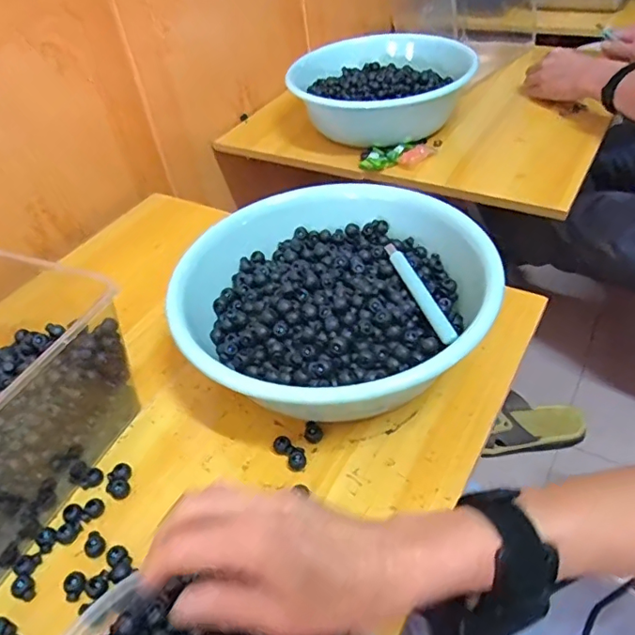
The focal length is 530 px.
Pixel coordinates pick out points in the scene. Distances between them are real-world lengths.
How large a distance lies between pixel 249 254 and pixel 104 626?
1.221ft

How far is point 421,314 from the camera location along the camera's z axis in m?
0.493

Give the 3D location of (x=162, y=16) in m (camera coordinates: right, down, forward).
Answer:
(-0.227, -0.440, 0.776)

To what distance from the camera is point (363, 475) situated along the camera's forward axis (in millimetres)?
444

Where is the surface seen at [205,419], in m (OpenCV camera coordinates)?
(-0.107, 0.097, 0.505)

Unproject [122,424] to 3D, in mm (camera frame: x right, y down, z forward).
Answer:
(-185, 101, 505)

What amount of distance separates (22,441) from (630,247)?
2.935 ft

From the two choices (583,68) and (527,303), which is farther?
(583,68)

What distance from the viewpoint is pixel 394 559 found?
0.873 ft

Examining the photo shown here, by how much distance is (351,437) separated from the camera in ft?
1.553

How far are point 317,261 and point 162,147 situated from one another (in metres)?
0.446

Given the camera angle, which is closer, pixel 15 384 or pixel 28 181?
pixel 15 384

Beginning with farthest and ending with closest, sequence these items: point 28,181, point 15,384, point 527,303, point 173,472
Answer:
point 28,181, point 527,303, point 173,472, point 15,384

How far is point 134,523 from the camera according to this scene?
43.2cm

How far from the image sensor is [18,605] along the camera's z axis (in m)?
0.395

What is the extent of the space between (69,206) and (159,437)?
423mm

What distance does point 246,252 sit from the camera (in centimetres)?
59.7

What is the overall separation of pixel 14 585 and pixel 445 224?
494mm

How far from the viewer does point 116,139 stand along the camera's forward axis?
0.784 metres

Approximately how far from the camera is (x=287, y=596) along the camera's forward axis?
0.259 meters

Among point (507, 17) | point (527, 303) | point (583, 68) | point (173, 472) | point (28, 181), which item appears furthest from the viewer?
point (507, 17)

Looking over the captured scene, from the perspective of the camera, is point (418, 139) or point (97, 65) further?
point (418, 139)

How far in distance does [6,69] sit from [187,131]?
11.71 inches
